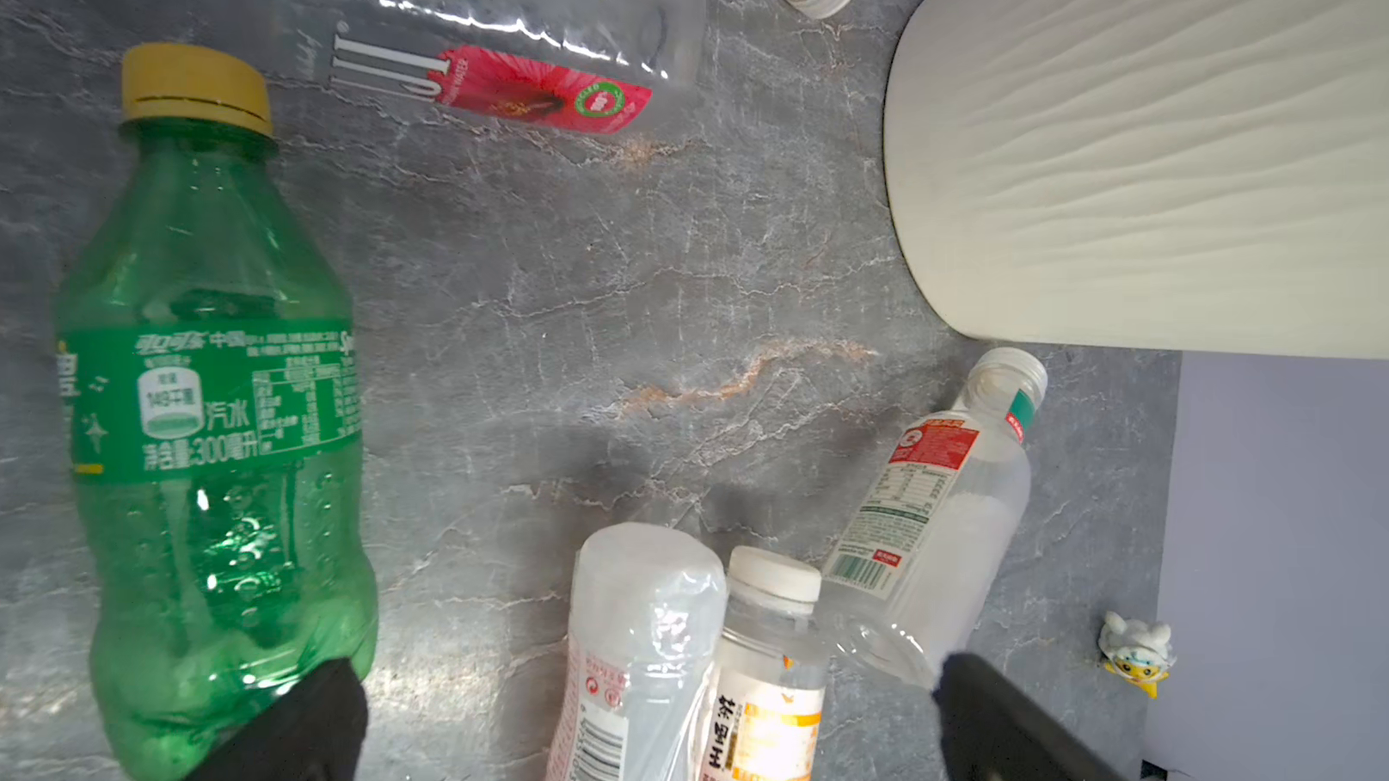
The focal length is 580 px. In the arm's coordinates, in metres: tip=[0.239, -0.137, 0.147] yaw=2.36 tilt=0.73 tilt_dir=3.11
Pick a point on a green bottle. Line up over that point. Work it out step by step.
Green bottle: pixel (213, 429)
Going straight down, the gripper lands at: (420, 521)
Error right in the image ≈ -0.058 m
Error up in the image ≈ 0.038 m
Image right, in the arm's axes = (cos(yaw), sin(yaw)) = (cos(2.36), sin(2.36)) = (-0.710, 0.704)
Image up, in the arm's axes = (-sin(yaw), cos(yaw)) = (-0.704, -0.710)
Move = error right · image right + error up · image up = -0.058 · (-0.710, 0.704) + 0.038 · (-0.704, -0.710) = (0.014, -0.068) m
Goal = tip + move = (0.239, -0.137) + (0.014, -0.068) = (0.253, -0.205) m
Length of the move = √(0.014² + (-0.068)²) = 0.069 m
Already lined up (within 0.02 m)? 0.069 ≥ 0.02, so no
